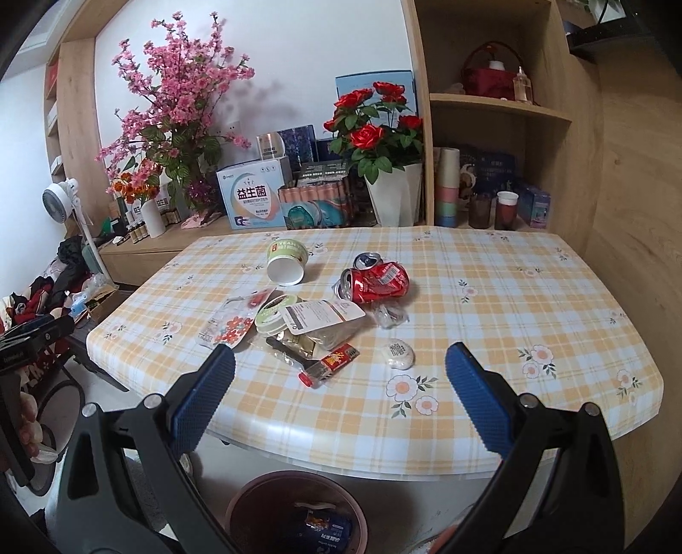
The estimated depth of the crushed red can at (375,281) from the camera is 42 centimetres.
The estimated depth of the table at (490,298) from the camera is 40 centimetres.
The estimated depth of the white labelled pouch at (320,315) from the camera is 36 centimetres.
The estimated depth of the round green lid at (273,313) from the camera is 39 centimetres.
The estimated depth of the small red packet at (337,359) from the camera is 33 centimetres.
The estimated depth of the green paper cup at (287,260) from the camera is 48 centimetres.
